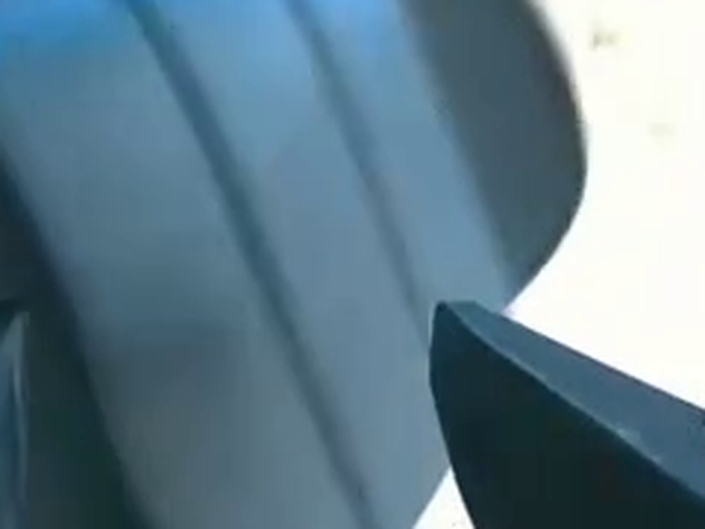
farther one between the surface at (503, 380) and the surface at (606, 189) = the surface at (606, 189)
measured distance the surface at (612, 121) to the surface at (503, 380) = 8.0 in
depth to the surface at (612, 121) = 11.1 in
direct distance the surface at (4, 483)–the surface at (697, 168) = 10.6 in
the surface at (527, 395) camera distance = 3.6 in
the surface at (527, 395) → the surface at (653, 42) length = 8.8 in
